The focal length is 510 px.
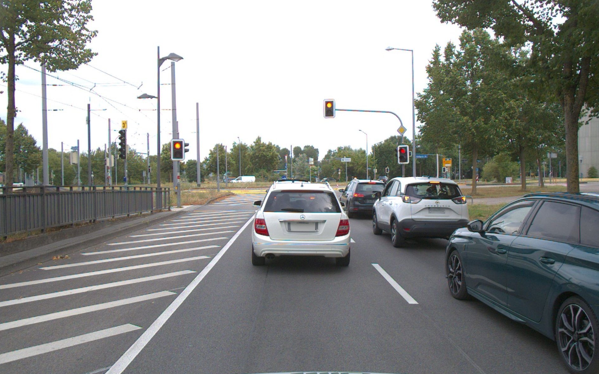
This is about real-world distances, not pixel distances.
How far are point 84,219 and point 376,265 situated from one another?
7.70 m

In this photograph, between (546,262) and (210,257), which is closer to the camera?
(546,262)

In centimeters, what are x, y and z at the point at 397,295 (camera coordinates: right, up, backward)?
(134, -140, -691)

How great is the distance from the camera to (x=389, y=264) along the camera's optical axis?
9.35m

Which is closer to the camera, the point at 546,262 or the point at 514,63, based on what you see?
the point at 546,262

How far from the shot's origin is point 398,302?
6.50 meters

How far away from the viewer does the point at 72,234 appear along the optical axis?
11660 millimetres

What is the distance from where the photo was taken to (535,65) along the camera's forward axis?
11.5 metres

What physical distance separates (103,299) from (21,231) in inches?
173

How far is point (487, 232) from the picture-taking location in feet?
19.9

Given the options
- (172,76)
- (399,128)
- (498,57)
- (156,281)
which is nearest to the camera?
(156,281)

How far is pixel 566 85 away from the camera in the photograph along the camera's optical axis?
1059cm

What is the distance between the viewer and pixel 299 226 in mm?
8302

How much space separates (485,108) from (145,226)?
27.3 metres

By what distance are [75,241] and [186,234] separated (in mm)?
3235

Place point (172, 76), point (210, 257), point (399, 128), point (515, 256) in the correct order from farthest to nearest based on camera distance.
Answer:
point (172, 76) > point (399, 128) > point (210, 257) > point (515, 256)

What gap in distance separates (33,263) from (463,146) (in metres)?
33.2

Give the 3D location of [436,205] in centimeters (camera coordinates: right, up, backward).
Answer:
(304, -39, -1130)

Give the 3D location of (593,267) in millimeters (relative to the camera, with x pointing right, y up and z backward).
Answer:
(2348, -615, -4049)

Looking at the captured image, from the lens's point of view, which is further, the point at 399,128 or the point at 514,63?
the point at 399,128

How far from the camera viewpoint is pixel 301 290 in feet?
24.2

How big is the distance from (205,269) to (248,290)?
5.76ft

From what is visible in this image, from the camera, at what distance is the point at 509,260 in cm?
537
